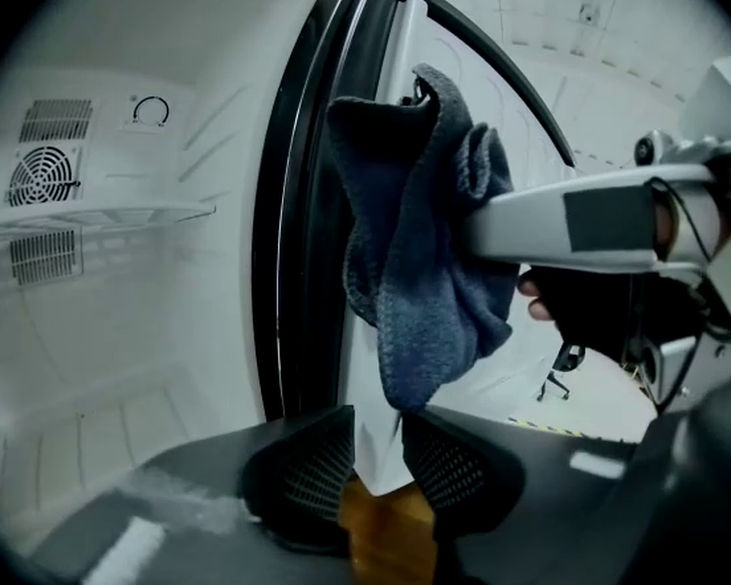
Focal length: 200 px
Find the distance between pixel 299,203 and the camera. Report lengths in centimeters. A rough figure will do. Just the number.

10

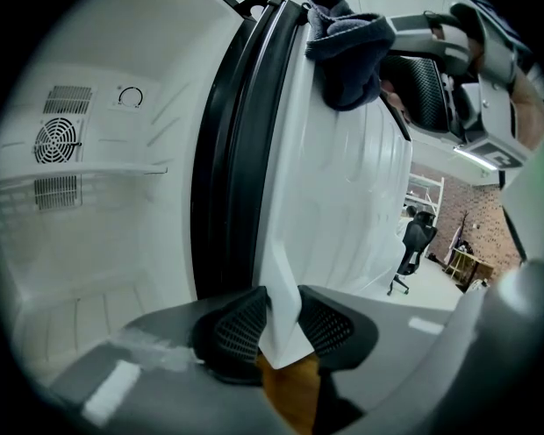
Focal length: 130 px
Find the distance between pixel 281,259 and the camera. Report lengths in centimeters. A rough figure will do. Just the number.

9

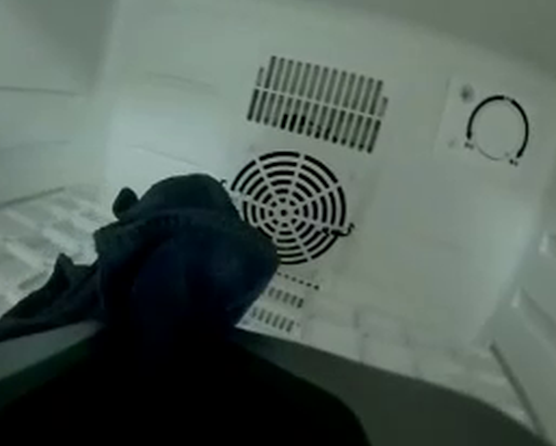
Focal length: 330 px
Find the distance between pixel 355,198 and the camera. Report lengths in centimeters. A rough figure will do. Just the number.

23

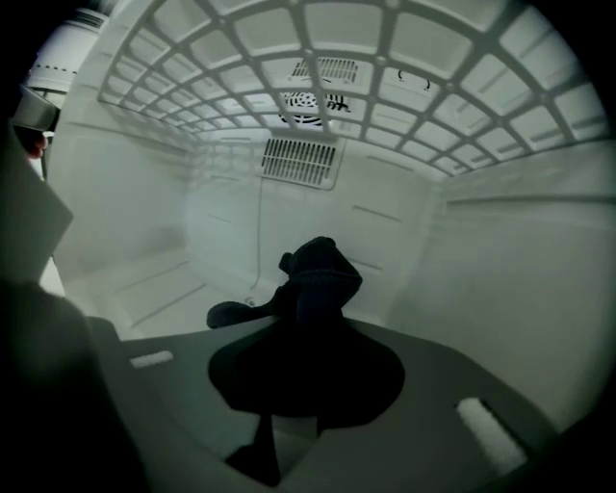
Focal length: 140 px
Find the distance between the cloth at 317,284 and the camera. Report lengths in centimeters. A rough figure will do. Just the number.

9

